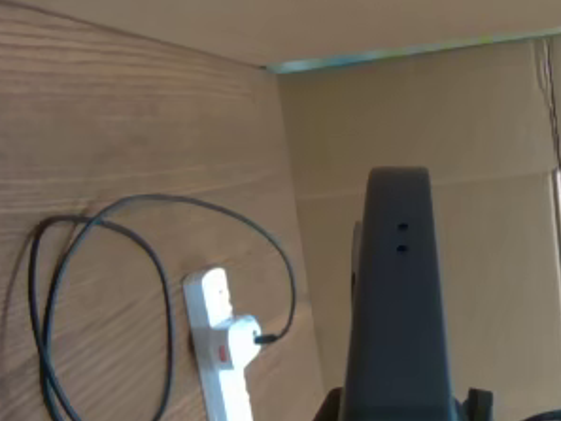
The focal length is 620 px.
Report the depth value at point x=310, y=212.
about 1.067 m
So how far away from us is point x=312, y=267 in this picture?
about 1.079 m
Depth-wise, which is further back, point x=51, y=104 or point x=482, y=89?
point x=482, y=89
